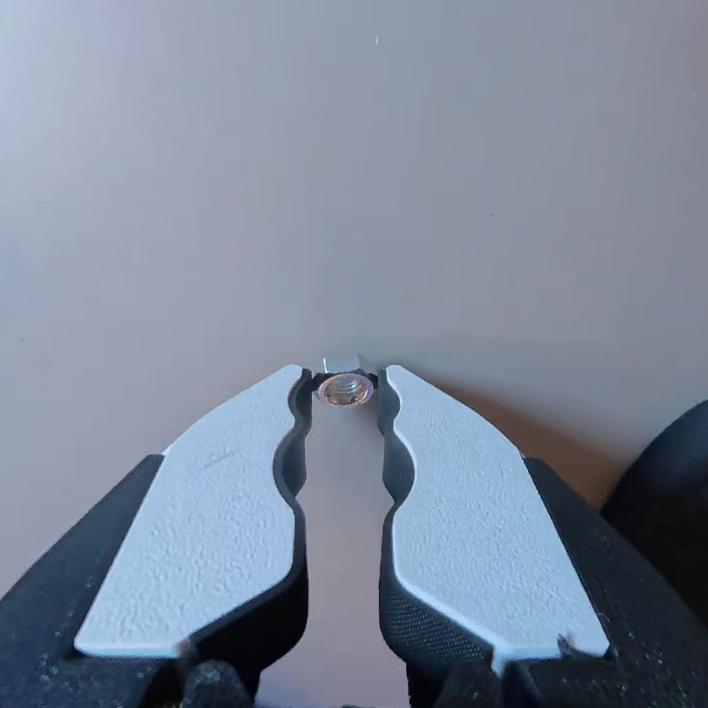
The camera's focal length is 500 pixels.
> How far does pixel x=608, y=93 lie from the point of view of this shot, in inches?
5.2
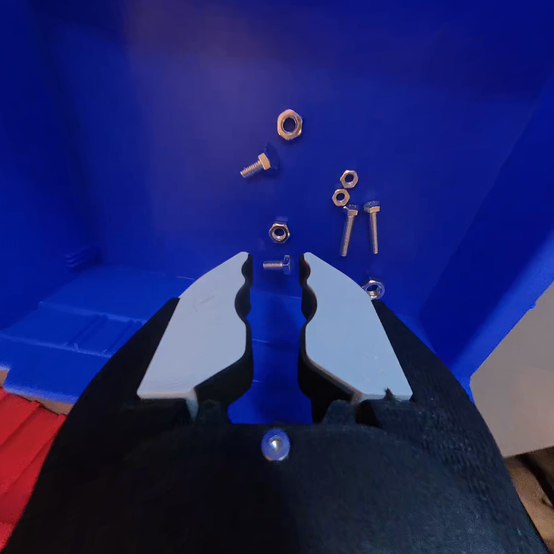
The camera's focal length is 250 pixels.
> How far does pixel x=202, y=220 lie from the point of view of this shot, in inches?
6.9
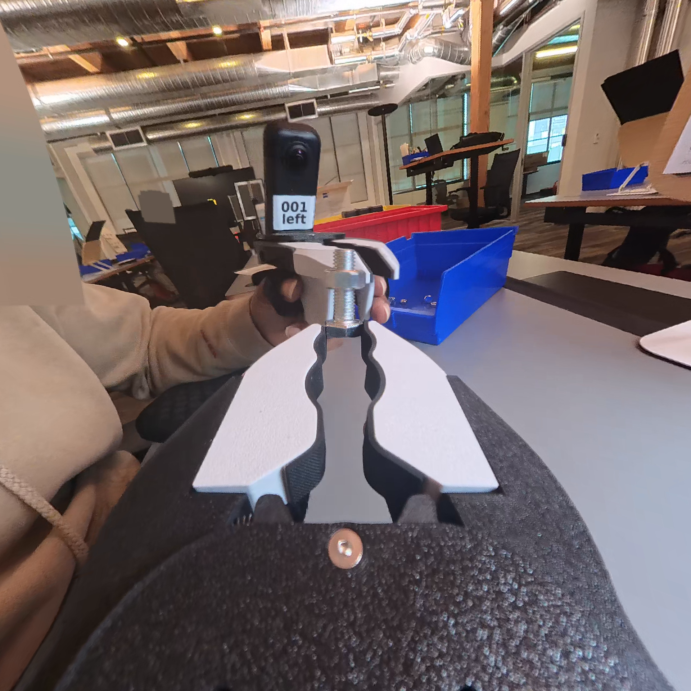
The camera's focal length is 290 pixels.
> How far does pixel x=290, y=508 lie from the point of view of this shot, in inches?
8.2
